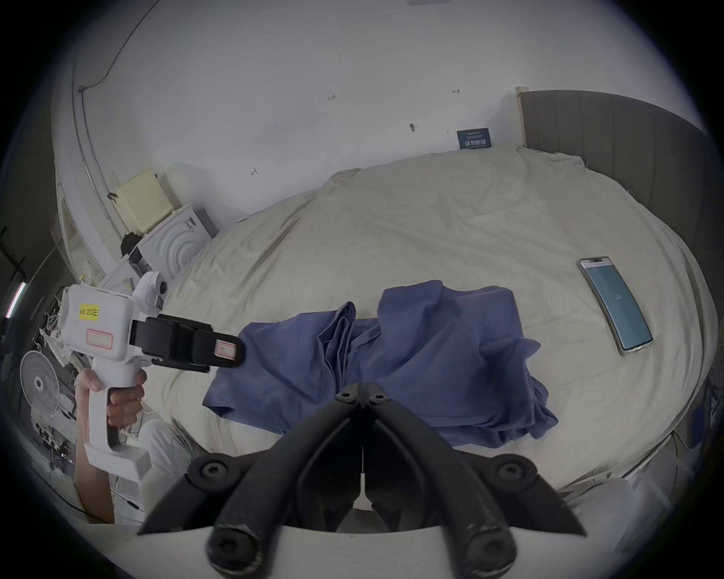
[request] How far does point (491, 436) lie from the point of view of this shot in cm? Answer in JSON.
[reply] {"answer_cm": 12.2}
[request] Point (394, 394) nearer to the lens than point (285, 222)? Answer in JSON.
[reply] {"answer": true}
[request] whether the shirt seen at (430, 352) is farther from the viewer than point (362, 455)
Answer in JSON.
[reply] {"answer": true}
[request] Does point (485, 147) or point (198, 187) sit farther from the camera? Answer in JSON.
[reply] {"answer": "point (198, 187)"}
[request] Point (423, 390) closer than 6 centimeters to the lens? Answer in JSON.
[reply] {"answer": false}
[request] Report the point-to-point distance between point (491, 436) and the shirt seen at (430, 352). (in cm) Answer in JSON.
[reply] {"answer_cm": 9.0}
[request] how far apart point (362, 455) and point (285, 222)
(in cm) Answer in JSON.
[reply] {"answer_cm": 77.7}
